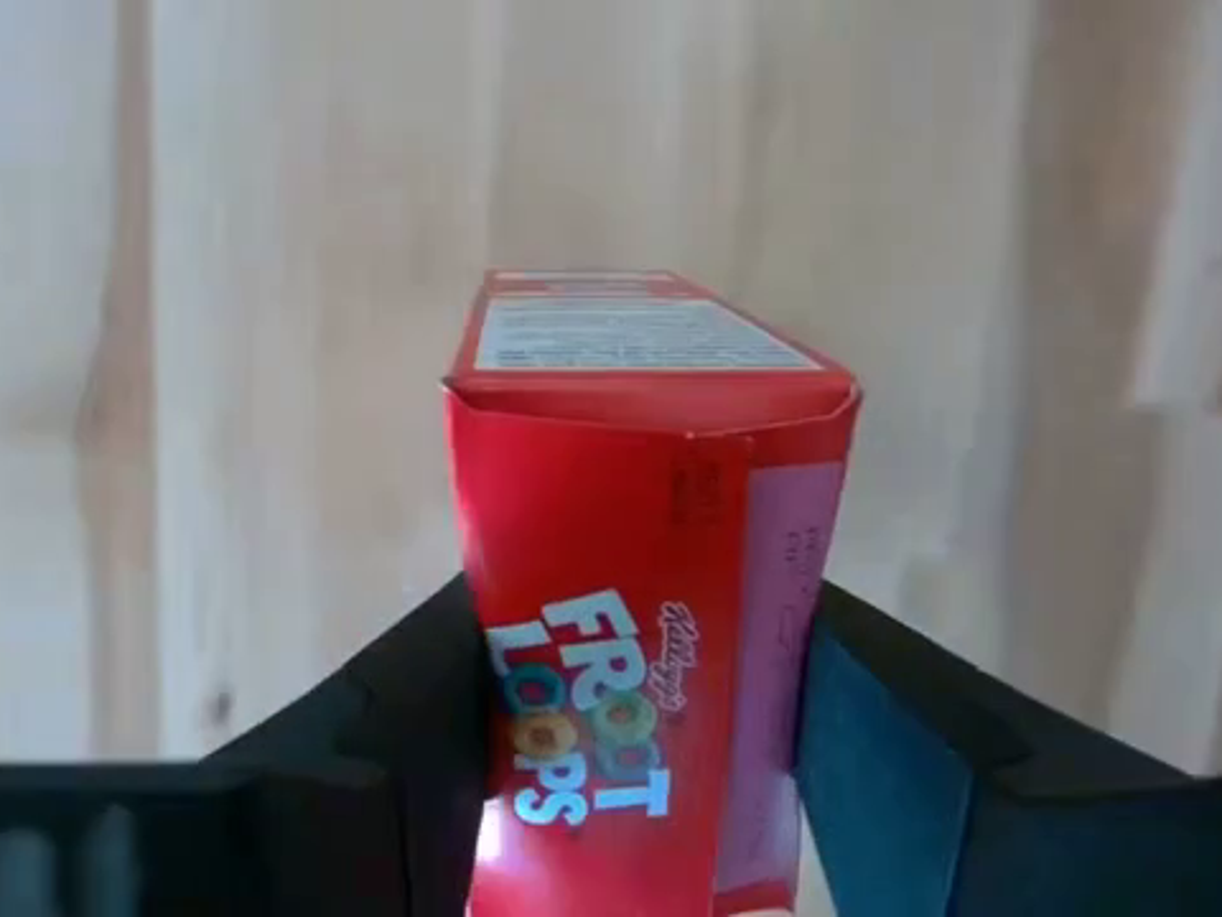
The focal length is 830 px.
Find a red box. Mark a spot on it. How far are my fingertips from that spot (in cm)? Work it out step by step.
Where the fingertips would meet: at (647, 609), depth: about 11.0 cm
Red box: at (653, 424), depth: about 7.6 cm
Ahead = object depth - fingertip depth = 7.6 - 11.0 = -3.4 cm
Right of the fingertips: about -0.3 cm
Down from the fingertips: about -2.3 cm
Straight-line distance = sqrt(ahead^2 + right^2 + down^2) = sqrt((-3.4)^2 + (-0.3)^2 + (-2.3)^2) = 4.1 cm
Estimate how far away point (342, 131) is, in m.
0.208
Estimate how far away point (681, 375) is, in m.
0.079
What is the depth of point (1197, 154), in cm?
21.0
